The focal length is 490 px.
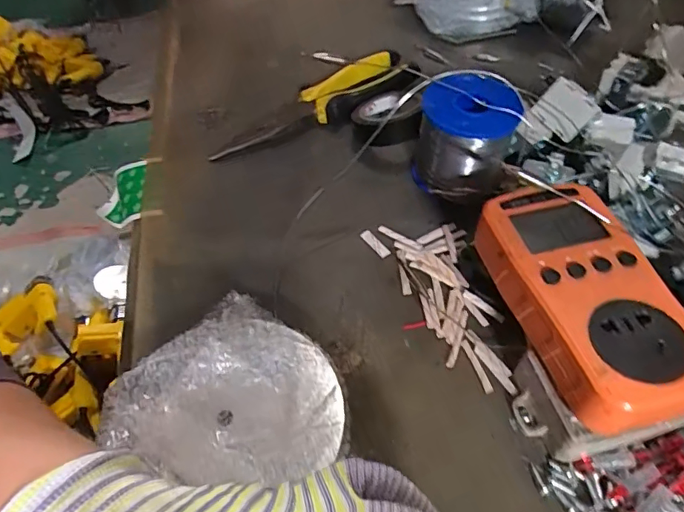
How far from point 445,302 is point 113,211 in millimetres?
253

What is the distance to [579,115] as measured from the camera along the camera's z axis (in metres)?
0.346

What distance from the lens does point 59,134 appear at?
4.959ft

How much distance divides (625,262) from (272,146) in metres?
0.266

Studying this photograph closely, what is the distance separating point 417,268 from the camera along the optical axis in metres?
0.320

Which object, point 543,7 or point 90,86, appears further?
point 90,86

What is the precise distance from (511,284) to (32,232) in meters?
1.395

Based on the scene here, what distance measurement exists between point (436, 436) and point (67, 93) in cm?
166.0

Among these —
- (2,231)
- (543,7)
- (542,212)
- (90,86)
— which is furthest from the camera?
(90,86)

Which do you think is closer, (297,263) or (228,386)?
(228,386)

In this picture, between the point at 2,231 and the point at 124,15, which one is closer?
the point at 2,231

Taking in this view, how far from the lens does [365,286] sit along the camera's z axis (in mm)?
318

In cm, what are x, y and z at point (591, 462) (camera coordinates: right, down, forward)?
(12.3, 10.2, 24.1)

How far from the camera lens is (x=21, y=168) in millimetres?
1437

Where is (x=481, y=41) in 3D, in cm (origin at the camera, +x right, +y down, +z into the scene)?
(13.7, -21.1, 48.2)

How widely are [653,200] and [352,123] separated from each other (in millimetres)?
223

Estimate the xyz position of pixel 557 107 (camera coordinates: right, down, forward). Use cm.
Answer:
(15.5, -10.7, 35.2)

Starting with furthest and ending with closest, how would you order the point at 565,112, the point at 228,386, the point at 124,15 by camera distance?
the point at 124,15, the point at 565,112, the point at 228,386

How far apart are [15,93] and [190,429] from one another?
166.1 centimetres

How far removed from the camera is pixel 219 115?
0.412 meters

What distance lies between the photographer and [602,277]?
237mm

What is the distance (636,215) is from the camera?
30.8 cm

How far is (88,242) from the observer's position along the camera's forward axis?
1.277 metres
